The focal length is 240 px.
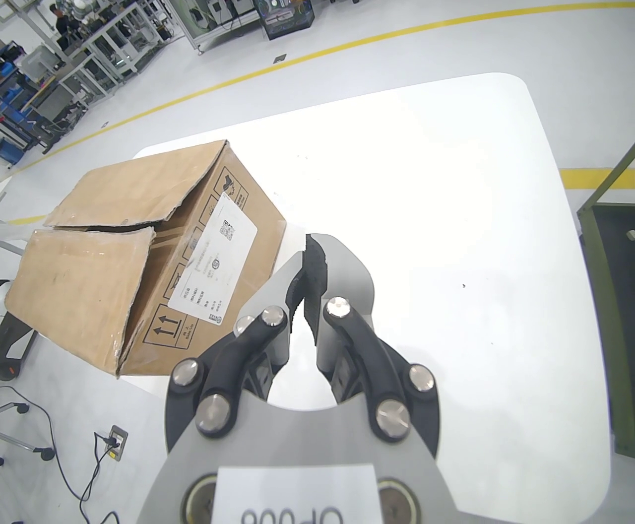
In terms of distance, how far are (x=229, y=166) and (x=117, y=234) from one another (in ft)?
0.455

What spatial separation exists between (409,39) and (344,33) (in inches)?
25.91

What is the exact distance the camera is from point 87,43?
10.815 feet

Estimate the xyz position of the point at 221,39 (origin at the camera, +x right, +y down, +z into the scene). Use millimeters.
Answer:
(-1174, -2816, 3026)

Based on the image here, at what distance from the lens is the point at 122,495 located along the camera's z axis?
0.851 metres

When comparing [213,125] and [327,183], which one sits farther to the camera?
[213,125]

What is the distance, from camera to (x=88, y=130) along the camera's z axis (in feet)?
11.034

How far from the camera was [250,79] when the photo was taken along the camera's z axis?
2140 millimetres

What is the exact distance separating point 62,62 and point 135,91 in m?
1.762

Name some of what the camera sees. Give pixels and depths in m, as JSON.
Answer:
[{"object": "white label", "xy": [213, 259], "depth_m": 0.252}]

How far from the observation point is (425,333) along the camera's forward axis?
248 mm

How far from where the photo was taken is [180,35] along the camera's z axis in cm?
390.7

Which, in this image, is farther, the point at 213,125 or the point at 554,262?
the point at 213,125

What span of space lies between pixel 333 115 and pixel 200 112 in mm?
2236

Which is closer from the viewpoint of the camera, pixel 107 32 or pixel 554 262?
pixel 554 262

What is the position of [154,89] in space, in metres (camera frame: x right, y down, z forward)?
(-2.074, -2.161, 3.048)

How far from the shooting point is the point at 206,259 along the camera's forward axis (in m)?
0.244

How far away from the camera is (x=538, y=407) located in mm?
186
